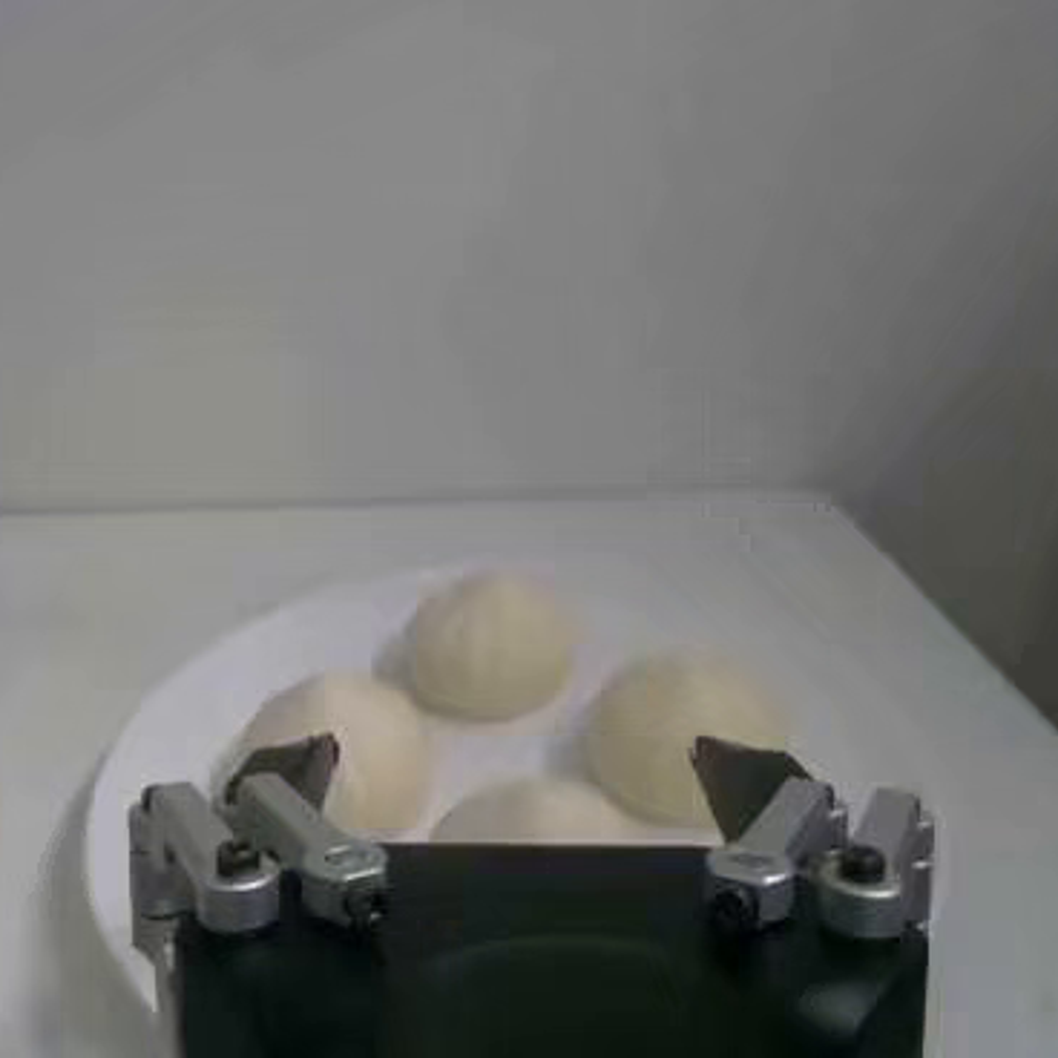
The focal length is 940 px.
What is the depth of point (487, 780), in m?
0.400
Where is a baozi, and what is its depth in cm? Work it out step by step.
Location: (490, 639)
Opposite edges: (449, 584), (522, 715)
Size in pixels = √((522 − 449)² + (715 − 584)²) = 150 px
True size ≈ 7.0 cm
Depth = focal length × true size / size in pixels = 940 × 7.0 / 150 = 43.9 cm
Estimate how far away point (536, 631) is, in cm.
43.6
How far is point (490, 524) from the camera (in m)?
0.638
